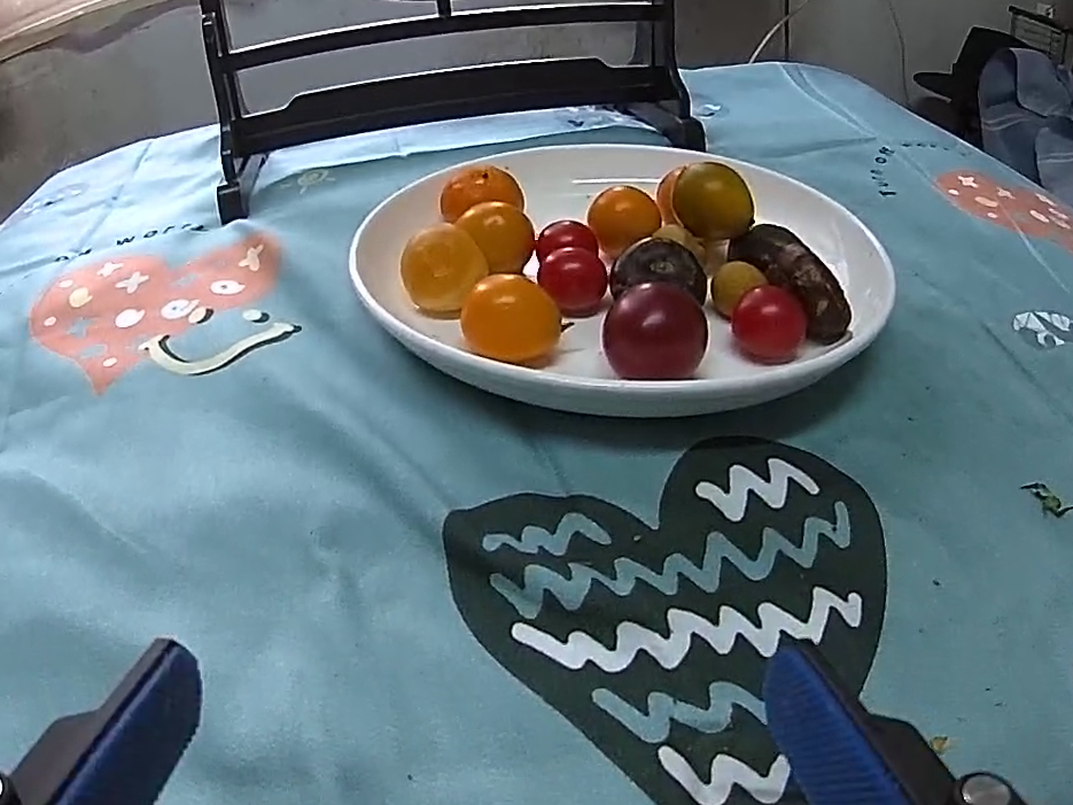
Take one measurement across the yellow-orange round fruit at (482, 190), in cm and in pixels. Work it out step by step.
Physical span ≈ 4.3 cm
Edge pixels: (440, 198), (519, 184)
Span in pixels = √((519 − 440)² + (198 − 184)²) = 80 px
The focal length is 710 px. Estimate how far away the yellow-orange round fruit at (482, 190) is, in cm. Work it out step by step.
Distance from the camera = focal length × physical span / span in pixels = 710 × 4.3 / 80 = 38.2 cm
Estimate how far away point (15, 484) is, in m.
0.255
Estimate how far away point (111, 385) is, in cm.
30.0
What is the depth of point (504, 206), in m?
0.324
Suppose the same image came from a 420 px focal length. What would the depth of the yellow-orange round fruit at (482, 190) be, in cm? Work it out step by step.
Distance from the camera = focal length × physical span / span in pixels = 420 × 4.3 / 80 = 22.6 cm
